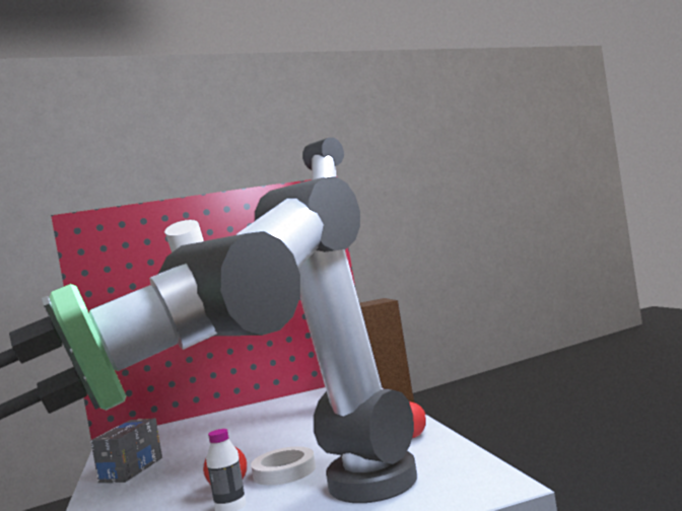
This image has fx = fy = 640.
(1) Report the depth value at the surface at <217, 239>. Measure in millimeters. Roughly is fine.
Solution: About 660 mm
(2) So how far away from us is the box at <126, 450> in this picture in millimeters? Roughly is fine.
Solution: About 1183 mm
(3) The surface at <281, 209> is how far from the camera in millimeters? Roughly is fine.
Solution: About 822 mm
